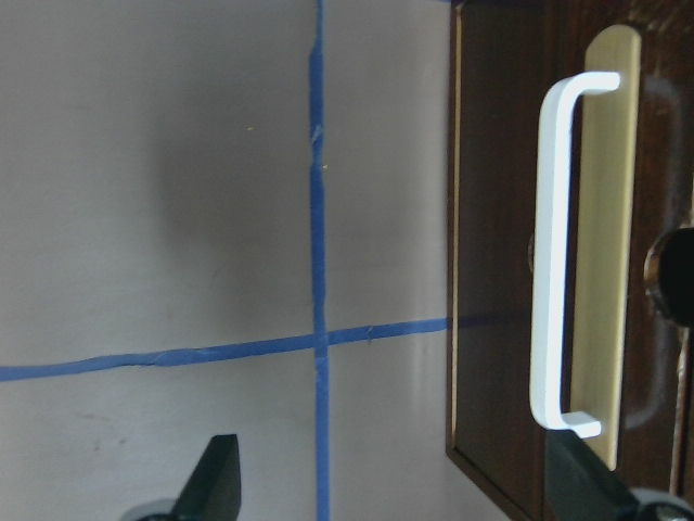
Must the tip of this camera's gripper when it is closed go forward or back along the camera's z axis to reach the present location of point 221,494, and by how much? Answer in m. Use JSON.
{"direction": "back", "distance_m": 0.034}

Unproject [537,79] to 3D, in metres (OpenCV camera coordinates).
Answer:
(0.103, -0.101, 0.278)

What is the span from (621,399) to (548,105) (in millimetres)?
136

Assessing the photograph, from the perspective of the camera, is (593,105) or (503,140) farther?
(503,140)

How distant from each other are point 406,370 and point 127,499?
8.33 inches

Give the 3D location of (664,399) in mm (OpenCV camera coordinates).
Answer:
(133, 58, 212)

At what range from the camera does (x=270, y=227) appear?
341mm

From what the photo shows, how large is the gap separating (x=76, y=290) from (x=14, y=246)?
42 millimetres

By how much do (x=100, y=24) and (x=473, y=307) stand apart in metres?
0.298

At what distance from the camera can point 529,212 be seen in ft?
0.958

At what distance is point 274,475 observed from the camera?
0.363m

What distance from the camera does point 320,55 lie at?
0.338 meters

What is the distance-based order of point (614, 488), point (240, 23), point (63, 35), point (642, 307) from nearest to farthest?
point (614, 488)
point (642, 307)
point (63, 35)
point (240, 23)

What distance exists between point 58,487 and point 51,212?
6.85 inches

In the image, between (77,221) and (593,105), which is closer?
(593,105)

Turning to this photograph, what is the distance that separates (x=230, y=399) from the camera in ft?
1.137

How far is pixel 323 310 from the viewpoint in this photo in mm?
360

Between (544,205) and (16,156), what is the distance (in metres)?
0.290

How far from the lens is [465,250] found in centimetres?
36.3

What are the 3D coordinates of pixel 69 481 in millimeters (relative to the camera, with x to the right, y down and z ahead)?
(-178, 139, 319)

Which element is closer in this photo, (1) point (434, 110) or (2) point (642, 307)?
(2) point (642, 307)

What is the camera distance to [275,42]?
1.076 ft

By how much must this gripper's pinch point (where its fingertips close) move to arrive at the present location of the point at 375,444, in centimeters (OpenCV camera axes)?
(0.7, 8.2, 22.6)

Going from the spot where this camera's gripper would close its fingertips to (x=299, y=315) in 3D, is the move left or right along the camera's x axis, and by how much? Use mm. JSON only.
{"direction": "left", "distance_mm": 48}

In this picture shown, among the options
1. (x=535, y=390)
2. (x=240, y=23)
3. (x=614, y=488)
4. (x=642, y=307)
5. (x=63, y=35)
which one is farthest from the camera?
(x=240, y=23)

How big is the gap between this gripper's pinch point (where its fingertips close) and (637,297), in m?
0.132

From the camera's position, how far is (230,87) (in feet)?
1.059
